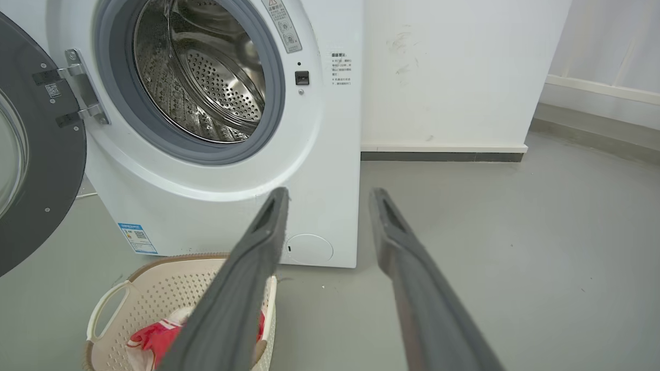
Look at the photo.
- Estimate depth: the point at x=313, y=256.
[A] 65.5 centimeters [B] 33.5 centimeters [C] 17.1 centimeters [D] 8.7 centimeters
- A
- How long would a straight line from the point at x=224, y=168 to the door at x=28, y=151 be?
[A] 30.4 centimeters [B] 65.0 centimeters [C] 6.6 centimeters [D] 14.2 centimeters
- A
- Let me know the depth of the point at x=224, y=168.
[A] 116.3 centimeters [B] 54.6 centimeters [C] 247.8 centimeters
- B
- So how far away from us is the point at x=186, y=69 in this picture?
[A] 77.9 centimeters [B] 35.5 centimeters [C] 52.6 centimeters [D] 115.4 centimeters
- A
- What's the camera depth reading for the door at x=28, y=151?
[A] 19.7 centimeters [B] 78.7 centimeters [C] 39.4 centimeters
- C
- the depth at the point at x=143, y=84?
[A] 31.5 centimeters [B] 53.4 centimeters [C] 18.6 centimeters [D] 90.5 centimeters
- B
